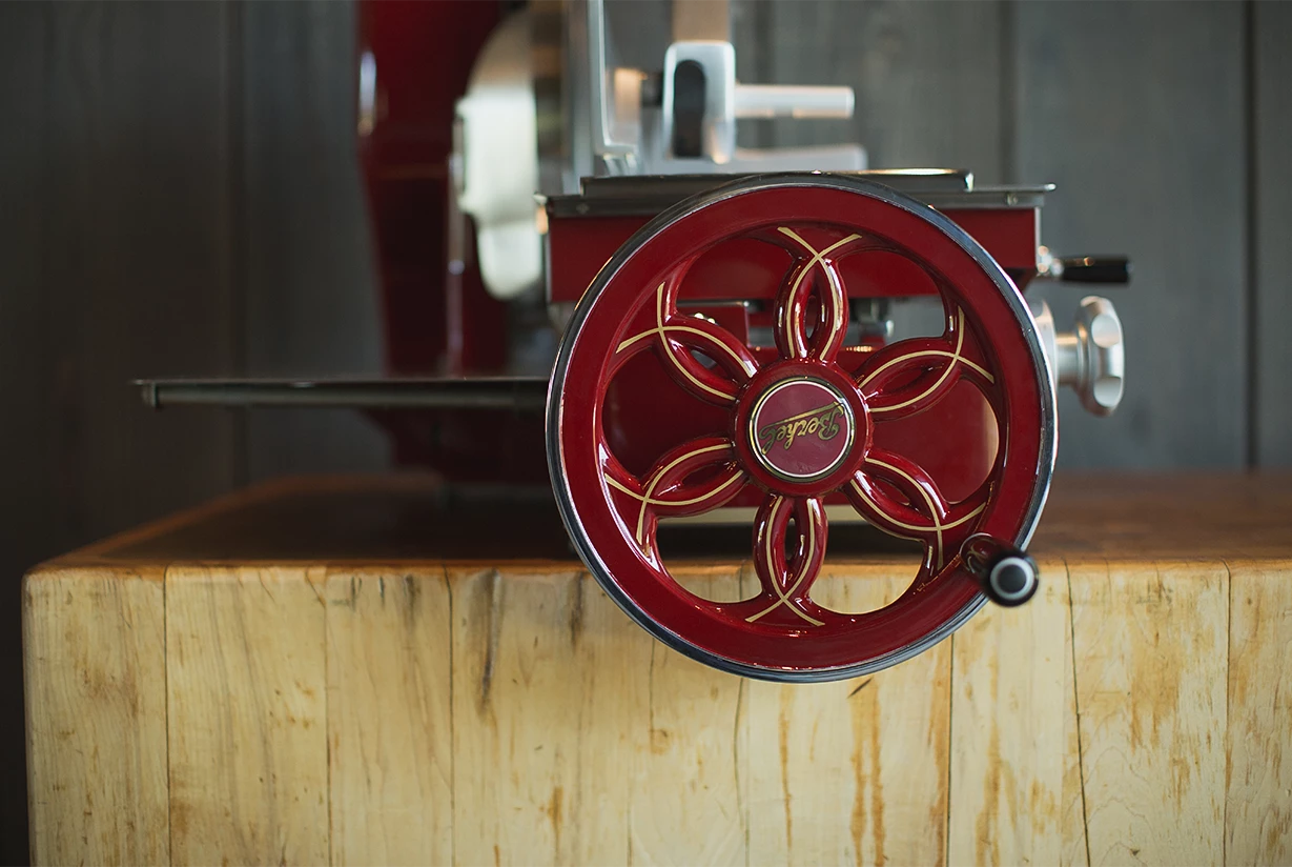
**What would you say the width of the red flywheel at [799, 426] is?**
About 14.5 inches, judging by the image.

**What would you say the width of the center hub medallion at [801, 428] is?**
About 3.0 inches, judging by the image.

